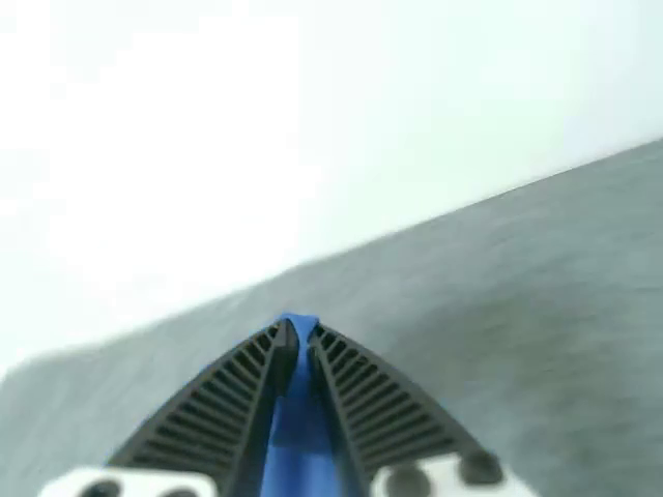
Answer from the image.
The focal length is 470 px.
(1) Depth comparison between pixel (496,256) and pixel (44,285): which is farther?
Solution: Pixel (44,285)
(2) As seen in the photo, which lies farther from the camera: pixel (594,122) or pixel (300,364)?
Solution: Pixel (594,122)
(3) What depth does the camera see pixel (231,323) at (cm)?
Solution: 40.8 centimetres
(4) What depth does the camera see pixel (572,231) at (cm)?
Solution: 38.3 centimetres
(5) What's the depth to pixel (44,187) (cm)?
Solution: 38.9 centimetres
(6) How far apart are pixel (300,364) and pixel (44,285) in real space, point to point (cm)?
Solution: 42.1 centimetres
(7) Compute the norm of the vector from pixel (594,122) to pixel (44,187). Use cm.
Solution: 46.5 centimetres
